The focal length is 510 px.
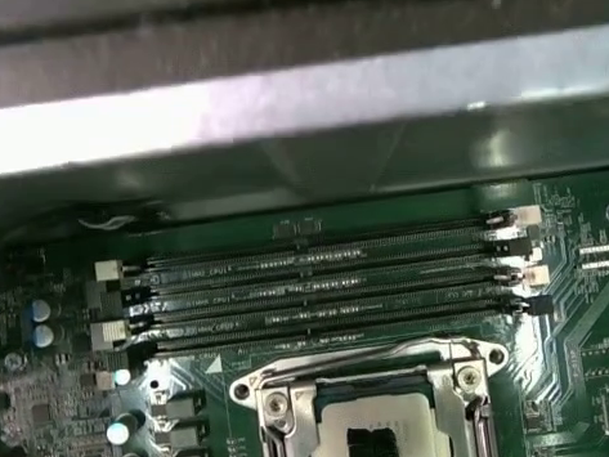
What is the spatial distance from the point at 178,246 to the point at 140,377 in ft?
0.165

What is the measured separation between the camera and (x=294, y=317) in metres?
0.186

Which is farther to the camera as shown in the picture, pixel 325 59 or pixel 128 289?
pixel 128 289

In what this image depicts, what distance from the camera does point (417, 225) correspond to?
0.184 m

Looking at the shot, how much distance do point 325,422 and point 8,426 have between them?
4.63 inches

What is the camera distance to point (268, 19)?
0.132 ft

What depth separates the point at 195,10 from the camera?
1.58 inches

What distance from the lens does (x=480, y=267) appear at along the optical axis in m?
0.181

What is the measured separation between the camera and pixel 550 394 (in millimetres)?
179

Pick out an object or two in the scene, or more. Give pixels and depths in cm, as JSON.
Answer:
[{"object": "cover", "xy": [278, 416], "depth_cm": 17.9}, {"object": "cpu", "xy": [368, 411], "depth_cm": 17.6}]

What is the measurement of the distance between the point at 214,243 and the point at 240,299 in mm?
22

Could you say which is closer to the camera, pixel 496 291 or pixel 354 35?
pixel 354 35

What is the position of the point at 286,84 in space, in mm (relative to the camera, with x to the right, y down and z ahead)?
(-1, -11, 40)

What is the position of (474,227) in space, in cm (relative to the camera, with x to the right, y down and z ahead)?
(6.2, 0.0, 18.2)

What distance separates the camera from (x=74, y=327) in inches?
7.54

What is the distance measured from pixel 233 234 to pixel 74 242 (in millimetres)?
60

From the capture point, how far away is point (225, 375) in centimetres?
18.7

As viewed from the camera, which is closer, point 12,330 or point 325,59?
point 325,59
